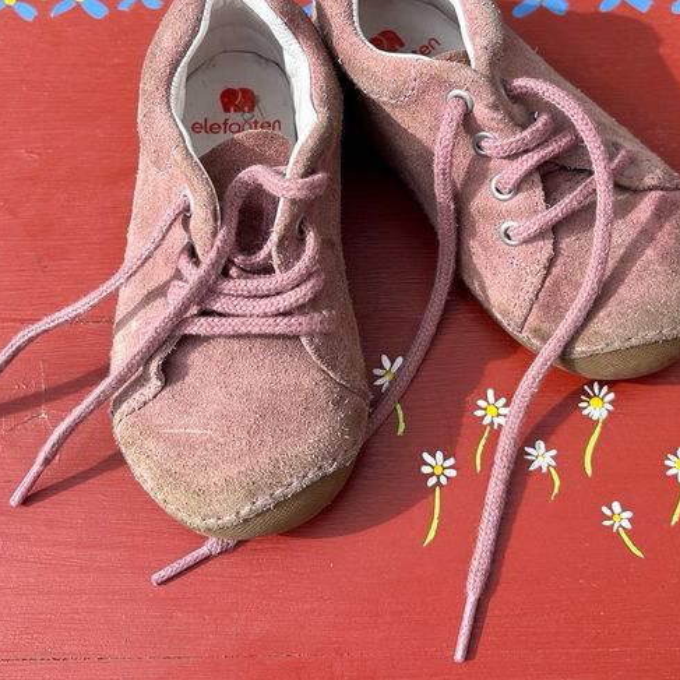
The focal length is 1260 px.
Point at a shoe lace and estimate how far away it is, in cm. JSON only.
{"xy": [513, 232], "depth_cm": 31.6}
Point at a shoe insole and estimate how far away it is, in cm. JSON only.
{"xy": [236, 99], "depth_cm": 33.9}
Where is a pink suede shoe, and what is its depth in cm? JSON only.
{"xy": [515, 175], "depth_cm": 31.3}
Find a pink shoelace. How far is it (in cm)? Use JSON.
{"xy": [189, 310], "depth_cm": 30.0}
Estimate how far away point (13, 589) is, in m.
0.308
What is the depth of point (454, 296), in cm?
33.9
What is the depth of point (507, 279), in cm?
31.8
